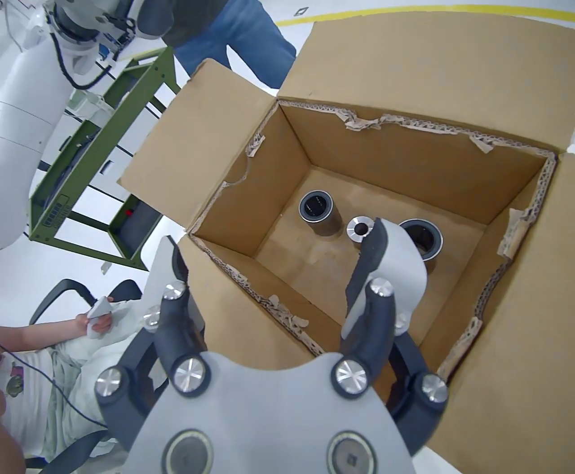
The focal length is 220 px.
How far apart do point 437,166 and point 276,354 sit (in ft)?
0.825

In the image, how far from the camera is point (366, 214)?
1.107 ft

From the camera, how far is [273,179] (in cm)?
35.9

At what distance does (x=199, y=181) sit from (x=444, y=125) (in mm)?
280

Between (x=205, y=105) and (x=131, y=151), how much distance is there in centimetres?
154.2

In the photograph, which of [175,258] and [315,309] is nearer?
[175,258]

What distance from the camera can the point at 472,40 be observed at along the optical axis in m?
0.170

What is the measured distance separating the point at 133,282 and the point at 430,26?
0.995 meters

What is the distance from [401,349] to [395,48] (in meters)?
0.282

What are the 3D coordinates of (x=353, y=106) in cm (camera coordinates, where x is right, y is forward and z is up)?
(8.2, 23.0, 13.5)

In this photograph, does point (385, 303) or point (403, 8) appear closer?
point (385, 303)

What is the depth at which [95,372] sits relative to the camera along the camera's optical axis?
19.71 inches

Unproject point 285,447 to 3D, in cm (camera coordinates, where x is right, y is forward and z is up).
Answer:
(0.2, 4.4, -4.8)

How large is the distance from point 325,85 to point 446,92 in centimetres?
13.2

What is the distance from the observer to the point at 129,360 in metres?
0.071

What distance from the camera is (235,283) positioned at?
8.75 inches

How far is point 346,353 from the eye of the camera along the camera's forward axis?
64 millimetres

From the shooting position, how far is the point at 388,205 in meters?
0.325

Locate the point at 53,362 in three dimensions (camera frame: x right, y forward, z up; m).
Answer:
(-0.605, 0.516, -0.361)

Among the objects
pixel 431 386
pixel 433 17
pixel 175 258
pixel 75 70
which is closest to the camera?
pixel 431 386

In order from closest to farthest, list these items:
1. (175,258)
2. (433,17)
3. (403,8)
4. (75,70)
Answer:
(175,258), (433,17), (75,70), (403,8)

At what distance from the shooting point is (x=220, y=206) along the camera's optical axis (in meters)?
0.303

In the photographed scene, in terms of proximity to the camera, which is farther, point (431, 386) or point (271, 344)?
point (271, 344)
